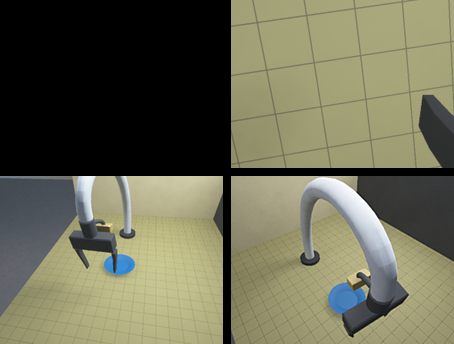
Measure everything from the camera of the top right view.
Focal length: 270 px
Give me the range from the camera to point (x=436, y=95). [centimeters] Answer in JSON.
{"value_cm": 25.8}
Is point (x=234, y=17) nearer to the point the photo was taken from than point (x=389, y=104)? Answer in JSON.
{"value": true}
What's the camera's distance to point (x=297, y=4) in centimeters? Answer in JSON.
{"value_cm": 21.8}
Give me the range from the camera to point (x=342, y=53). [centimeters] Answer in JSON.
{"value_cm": 23.5}
